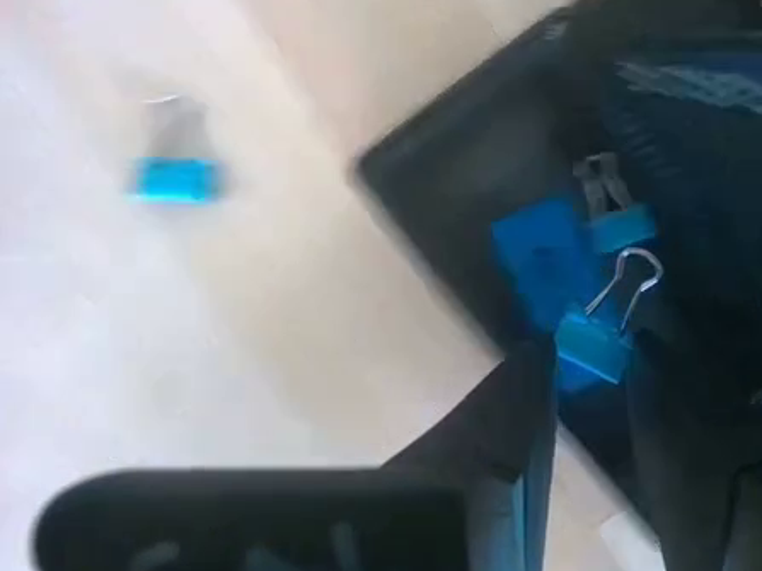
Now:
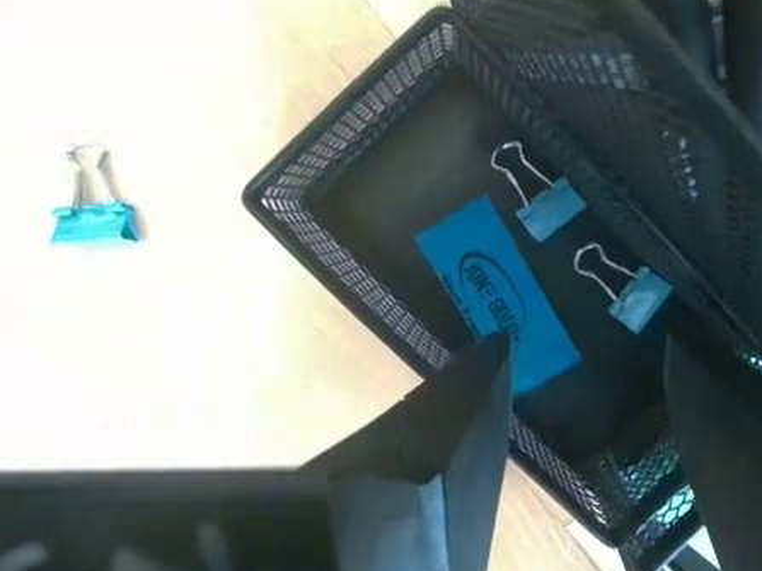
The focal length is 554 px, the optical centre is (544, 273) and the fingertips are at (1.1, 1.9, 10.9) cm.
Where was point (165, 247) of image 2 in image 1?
[247, 207]
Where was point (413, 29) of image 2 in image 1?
[523, 36]
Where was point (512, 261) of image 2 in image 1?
[578, 264]
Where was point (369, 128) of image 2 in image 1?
[460, 119]
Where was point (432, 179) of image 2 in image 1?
[511, 173]
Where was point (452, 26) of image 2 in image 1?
[564, 24]
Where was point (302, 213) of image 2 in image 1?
[387, 188]
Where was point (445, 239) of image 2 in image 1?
[517, 231]
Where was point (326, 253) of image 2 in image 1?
[408, 227]
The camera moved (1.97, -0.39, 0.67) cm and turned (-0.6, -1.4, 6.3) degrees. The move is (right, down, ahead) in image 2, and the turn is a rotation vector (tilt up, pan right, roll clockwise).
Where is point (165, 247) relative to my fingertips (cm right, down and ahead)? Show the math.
Same point in image 1: (247, 207)
Lens distortion: small
Without the rotation = (247, 207) rotated by (0.6, 1.4, -6.3) degrees = (258, 234)
Parallax in x = 258 - 165 = 93 px
Pixels from centre = 258 - 544 = -286 px
Depth = (focal length * move right - pixels from centre * move ahead) / parallax = (554 * 1.97 - (-286) * 0.67) / 93 = (1091.38 - (-191.62)) / 93 = 1283 / 93 = 13.8 cm
Right of the camera ≈ -9.6 cm
Down from the camera ≈ -0.6 cm
From the fingertips = (right, down, depth) - fingertips = (-9.6, -0.6, 13.8) - (1.1, 1.9, 10.9) = (-10.7, -2.5, 2.9) cm
Would closing now pinch that exact spot? no
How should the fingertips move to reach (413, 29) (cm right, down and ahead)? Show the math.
Same point in image 1: (523, 36)
Lens distortion: small
Without the rotation = (523, 36) rotated by (0.6, 1.4, -6.3) degrees = (510, 32)
Parallax in x = 510 - 413 = 97 px
Pixels from centre = 510 - 544 = -34 px
Depth = (focal length * move right - pixels from centre * move ahead) / parallax = (554 * 1.97 - (-34) * 0.67) / 97 = (1091.38 - (-22.78)) / 97 = 1114.16 / 97 = 11.5 cm
Right of the camera = (x - centre x) * depth / focal length = (413 - 544) * 11.5 / 554 = -2.7 cm
Down from the camera = (y - centre y) * depth / focal length = (29 - 273) * 11.5 / 554 = -5.1 cm
From the fingertips = (right, down, depth) - fingertips = (-2.7, -5.1, 11.5) - (1.1, 1.9, 10.9) = (-3.8, -7.0, 0.6) cm
Would closing now pinch that exact spot? no
